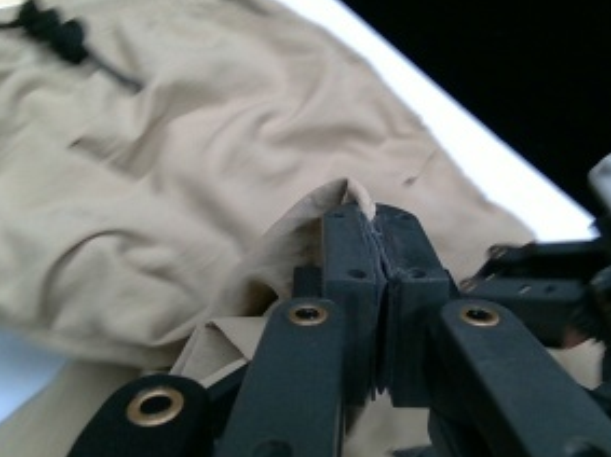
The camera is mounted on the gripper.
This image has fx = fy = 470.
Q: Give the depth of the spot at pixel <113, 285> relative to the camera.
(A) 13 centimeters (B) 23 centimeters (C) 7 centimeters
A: (B) 23 centimeters
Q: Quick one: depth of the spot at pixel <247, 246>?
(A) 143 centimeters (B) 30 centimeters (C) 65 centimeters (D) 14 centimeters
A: (B) 30 centimeters
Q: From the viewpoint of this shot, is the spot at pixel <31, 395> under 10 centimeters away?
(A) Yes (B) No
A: (B) No
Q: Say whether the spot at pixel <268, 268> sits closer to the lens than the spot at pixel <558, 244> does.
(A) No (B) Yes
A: (B) Yes
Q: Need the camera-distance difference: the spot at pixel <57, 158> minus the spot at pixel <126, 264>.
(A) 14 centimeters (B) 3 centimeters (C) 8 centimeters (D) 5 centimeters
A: (D) 5 centimeters
